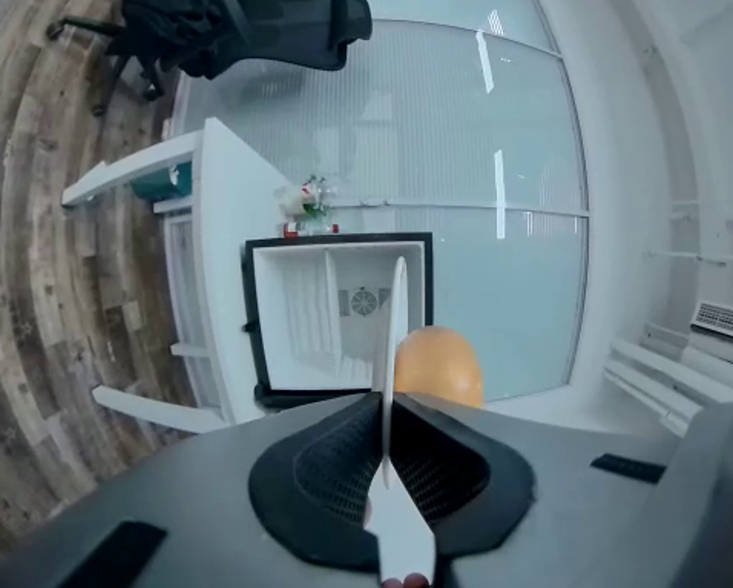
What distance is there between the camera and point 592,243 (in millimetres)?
969

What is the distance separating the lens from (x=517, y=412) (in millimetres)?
1188

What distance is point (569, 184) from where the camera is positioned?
36.06 inches

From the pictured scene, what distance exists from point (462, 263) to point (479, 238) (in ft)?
0.474

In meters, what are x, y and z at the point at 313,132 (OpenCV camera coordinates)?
(-0.250, -0.725, 0.902)

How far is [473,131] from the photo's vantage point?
0.883m

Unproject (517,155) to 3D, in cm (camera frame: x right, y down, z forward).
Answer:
(74.7, -68.6, 89.9)

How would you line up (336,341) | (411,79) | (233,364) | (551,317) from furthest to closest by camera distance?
(551,317) → (411,79) → (336,341) → (233,364)

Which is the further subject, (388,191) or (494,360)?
(494,360)

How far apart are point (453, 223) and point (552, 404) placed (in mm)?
1363

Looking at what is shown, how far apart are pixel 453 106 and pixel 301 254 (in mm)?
1019

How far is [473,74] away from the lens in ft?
2.657

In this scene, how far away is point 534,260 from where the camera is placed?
1.011 meters

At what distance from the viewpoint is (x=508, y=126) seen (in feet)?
2.846

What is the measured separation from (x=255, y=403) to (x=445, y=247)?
0.940 metres

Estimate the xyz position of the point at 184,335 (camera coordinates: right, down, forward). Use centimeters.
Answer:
(-97.7, 23.2, 107.9)

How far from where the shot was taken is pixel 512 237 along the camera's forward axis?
99.0 centimetres

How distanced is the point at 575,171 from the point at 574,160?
0.210 feet

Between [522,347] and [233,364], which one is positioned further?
[522,347]

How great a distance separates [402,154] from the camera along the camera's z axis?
91.9cm

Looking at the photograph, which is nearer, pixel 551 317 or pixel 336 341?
pixel 336 341

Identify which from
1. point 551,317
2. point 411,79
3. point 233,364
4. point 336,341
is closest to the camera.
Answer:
point 233,364

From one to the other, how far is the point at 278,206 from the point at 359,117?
23.02 inches
